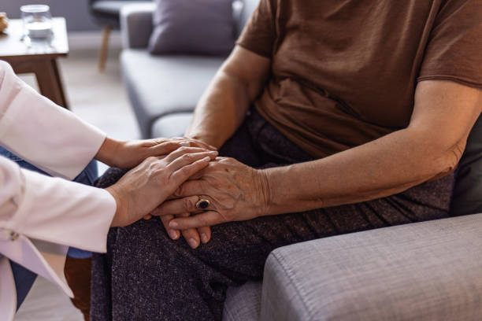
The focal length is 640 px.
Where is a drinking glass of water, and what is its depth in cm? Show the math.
Location: (37, 22)
Edge pixels: (32, 5), (42, 40)
Span in the image = sqrt((42 - 32)**2 + (40 - 5)**2) = 36 px
Actual span ~ 10.0 cm
Distance = focal length * actual span / span in the image = 640 * 10.0 / 36 = 177.8 cm
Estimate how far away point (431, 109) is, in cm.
116.8
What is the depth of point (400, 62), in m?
1.233
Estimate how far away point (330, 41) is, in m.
1.372
